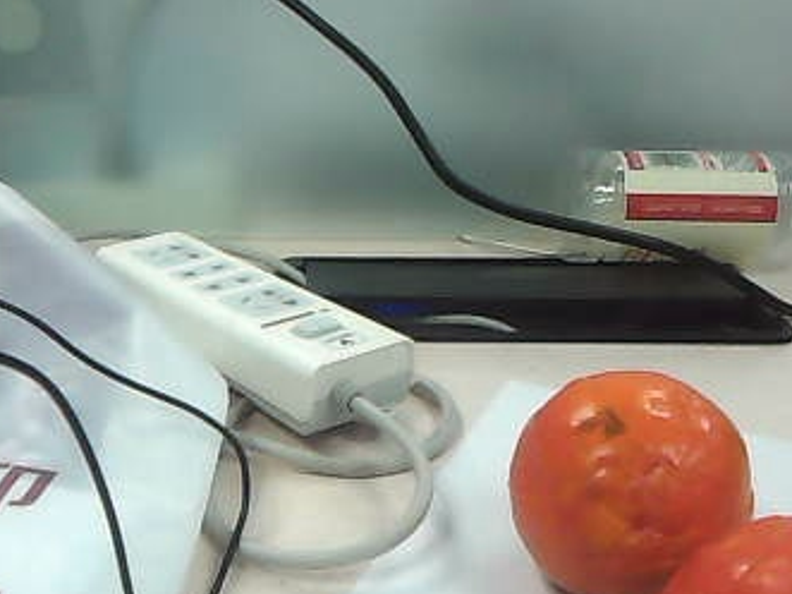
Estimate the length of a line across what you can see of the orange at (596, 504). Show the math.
True size ~ 7.6 cm
Endpoints: (534, 560), (709, 403)
Size in the image = sqrt((709 - 534)**2 + (560 - 403)**2) = 235 px
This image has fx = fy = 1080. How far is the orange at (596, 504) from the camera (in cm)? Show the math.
Depth = focal length * true size / size in the image = 1080 * 7.6 / 235 = 34.9 cm
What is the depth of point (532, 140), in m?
0.670
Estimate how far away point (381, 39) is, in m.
0.645
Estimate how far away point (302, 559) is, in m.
0.385
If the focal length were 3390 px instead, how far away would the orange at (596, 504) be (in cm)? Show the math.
Depth = focal length * true size / size in the image = 3390 * 7.6 / 235 = 109.6 cm
